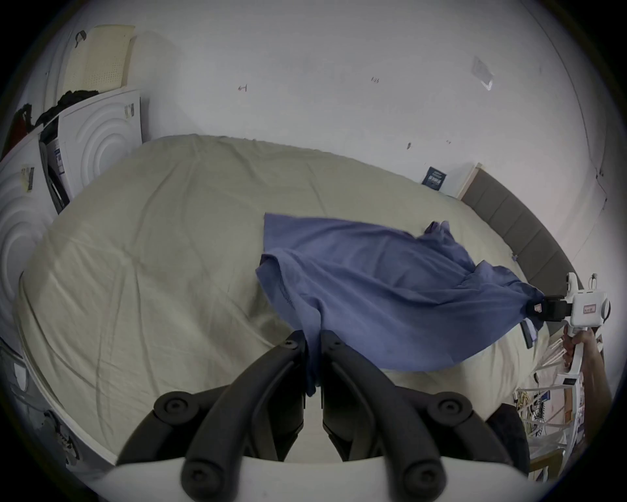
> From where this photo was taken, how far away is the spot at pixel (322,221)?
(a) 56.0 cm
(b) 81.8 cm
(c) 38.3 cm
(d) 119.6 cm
c
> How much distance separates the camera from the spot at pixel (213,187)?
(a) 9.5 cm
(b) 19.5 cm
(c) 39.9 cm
c
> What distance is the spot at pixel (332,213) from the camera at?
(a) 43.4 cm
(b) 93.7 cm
a
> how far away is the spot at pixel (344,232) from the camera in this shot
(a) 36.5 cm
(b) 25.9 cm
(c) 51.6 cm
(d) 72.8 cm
a
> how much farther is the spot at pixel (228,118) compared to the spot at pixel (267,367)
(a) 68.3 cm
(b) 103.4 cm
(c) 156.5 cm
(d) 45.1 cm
a
